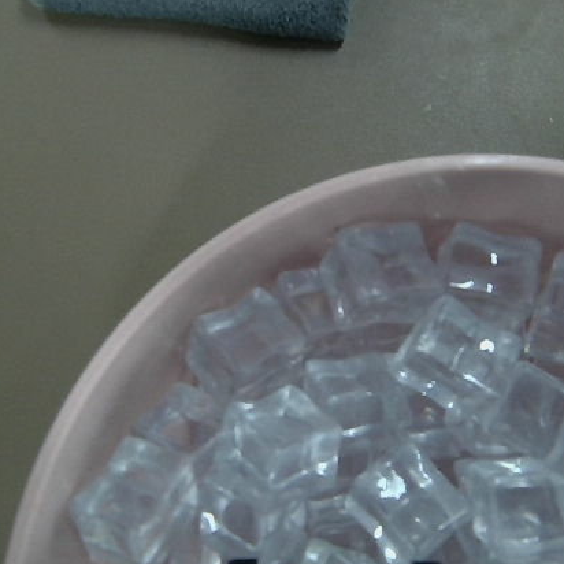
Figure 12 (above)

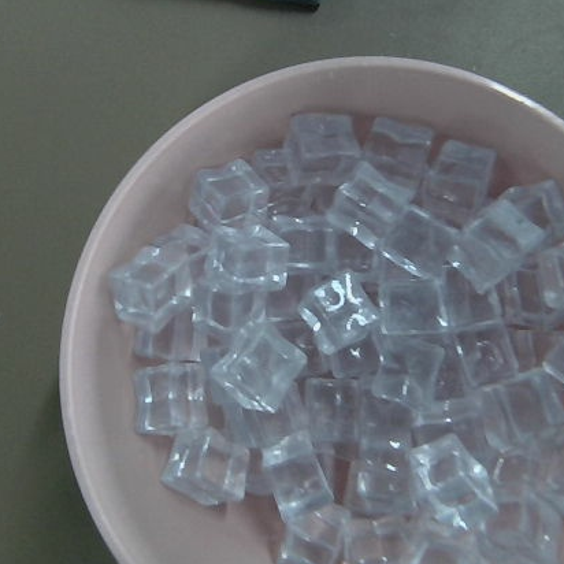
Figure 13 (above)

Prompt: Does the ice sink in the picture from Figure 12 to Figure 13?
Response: Yes.

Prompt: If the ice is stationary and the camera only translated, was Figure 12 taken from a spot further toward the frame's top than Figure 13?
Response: No.

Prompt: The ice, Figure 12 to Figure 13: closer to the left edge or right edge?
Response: Left edge.

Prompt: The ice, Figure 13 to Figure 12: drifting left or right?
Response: Right.

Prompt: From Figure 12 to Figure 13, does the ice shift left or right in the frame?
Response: Left.

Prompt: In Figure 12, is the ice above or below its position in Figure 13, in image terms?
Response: Above.

